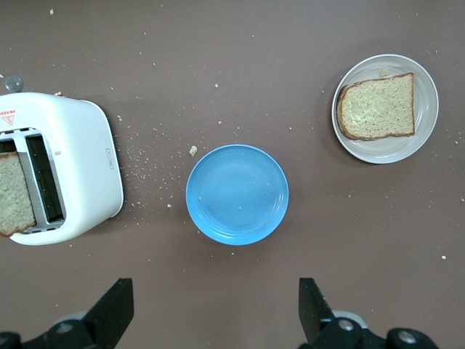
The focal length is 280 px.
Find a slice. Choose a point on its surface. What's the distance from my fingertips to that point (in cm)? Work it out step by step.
Where the fingertips would meet: pixel (217, 284), depth ~ 16.4 cm
Slice: pixel (375, 108), depth ~ 51.6 cm
Ahead = object depth - fingertip depth = 51.6 - 16.4 = 35.2 cm
Right of the fingertips ~ 26.9 cm
Down from the fingertips ~ -18.9 cm
Distance = sqrt(ahead**2 + right**2 + down**2) = sqrt(35.2**2 + 26.9**2 + (-18.9)**2) = 48.2 cm
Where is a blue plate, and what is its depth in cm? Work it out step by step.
Pixel: (237, 189)
Opposite edges: (186, 194), (288, 194)
Span in pixels = 288 - 186 = 102 px
Actual span ~ 19.7 cm
Depth = focal length * actual span / span in pixels = 280 * 19.7 / 102 = 54.1 cm
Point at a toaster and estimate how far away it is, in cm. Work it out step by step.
Pixel: (60, 137)
Opposite edges: (52, 95), (69, 238)
Span in pixels = sqrt((69 - 52)**2 + (238 - 95)**2) = 144 px
Actual span ~ 21.0 cm
Depth = focal length * actual span / span in pixels = 280 * 21.0 / 144 = 40.8 cm
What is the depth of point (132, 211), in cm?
57.1
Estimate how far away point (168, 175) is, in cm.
56.0
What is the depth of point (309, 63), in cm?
52.8
